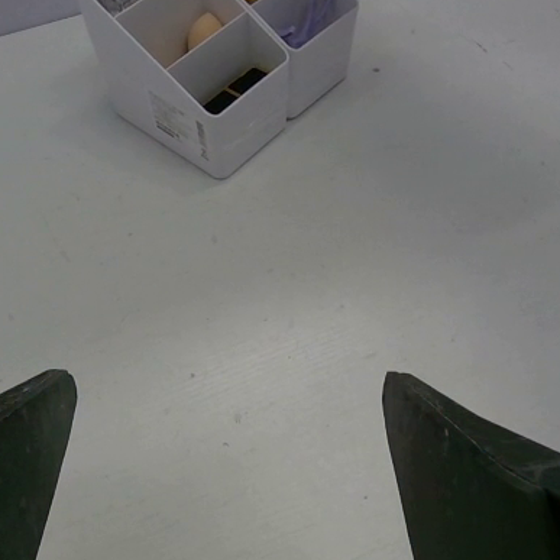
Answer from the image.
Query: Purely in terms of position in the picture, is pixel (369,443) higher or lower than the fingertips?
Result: lower
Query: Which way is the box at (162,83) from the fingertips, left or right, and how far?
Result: left 2.4 inches
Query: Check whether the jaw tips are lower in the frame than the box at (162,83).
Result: yes
